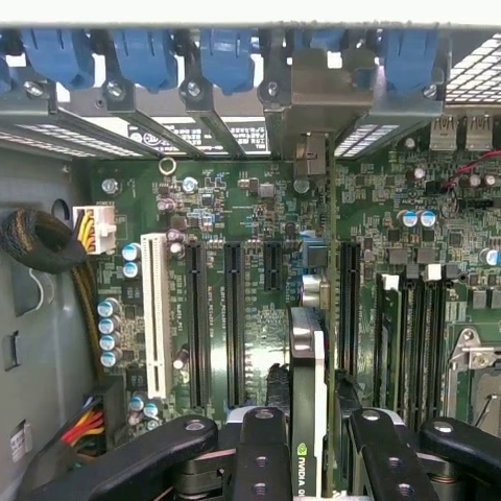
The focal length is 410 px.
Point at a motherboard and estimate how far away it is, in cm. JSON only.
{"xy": [478, 208], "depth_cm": 21.3}
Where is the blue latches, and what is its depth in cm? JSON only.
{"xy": [229, 58], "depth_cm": 9.2}
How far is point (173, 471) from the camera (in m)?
0.090
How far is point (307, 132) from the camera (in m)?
0.142
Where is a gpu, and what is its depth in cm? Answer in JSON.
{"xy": [309, 365], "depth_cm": 13.6}
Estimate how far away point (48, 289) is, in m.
0.178
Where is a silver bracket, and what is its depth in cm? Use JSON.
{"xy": [306, 125], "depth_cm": 13.0}
